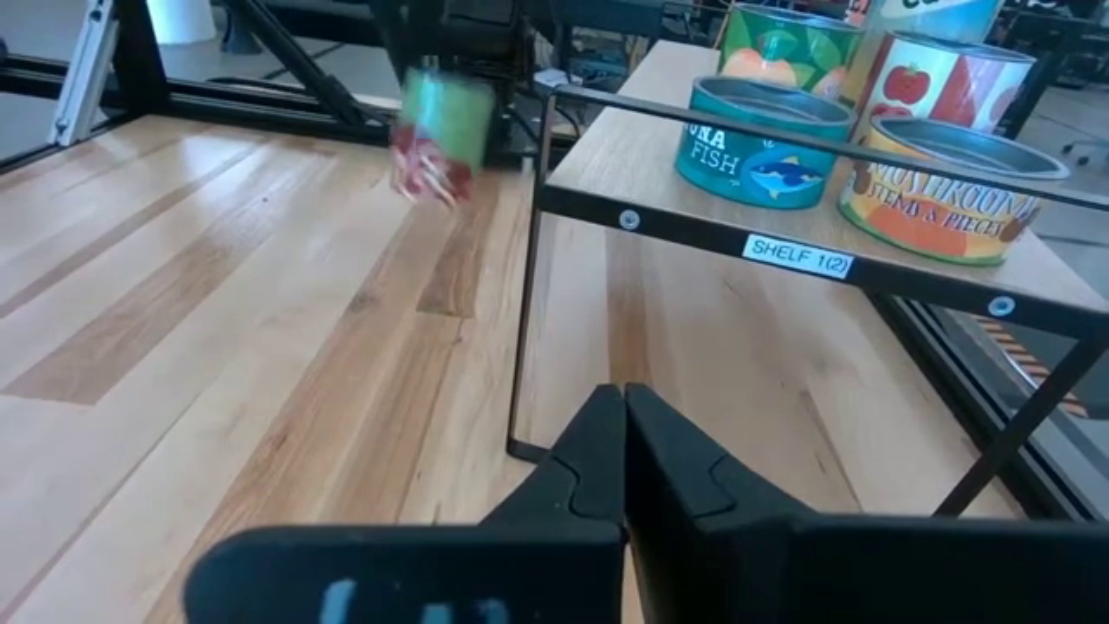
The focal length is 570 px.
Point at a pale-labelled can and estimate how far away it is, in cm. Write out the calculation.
Position in the image: (441, 130)
Edges: (427, 197), (451, 75)
Span in the image = √((451 - 427)² + (197 - 75)²) = 124 px
Actual span ≈ 8.3 cm
Distance = focal length · actual span / span in the image = 570 · 8.3 / 124 = 38.2 cm
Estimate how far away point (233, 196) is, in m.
0.477
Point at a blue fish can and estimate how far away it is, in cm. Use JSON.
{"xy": [759, 172], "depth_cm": 20.8}
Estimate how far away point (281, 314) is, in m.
0.359
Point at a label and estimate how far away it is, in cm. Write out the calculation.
Position in the image: (768, 250)
Edges: (745, 244), (849, 268)
Span in the image = √((849 - 745)² + (268 - 244)²) = 107 px
Actual span ≈ 3.6 cm
Distance = focal length · actual span / span in the image = 570 · 3.6 / 107 = 19.2 cm
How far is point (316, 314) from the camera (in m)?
0.364
